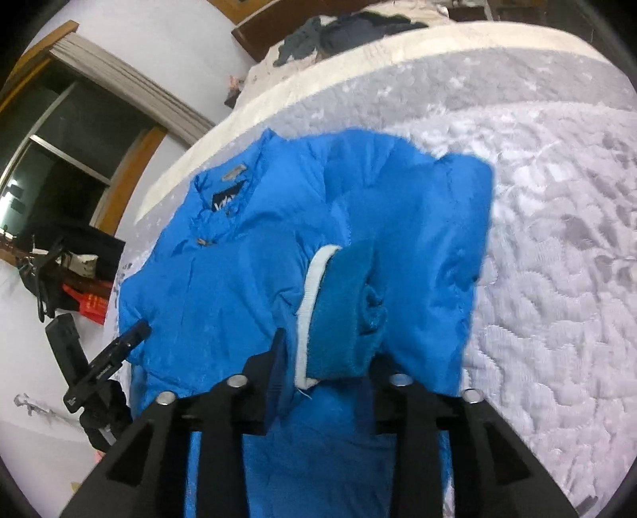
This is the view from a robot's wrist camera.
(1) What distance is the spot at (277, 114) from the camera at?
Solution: Roughly 0.322 m.
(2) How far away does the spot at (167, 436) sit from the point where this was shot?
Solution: Roughly 0.046 m.
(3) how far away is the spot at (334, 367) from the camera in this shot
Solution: Roughly 0.098 m.
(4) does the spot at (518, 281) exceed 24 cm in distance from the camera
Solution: No.
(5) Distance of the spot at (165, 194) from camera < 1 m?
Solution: Yes.
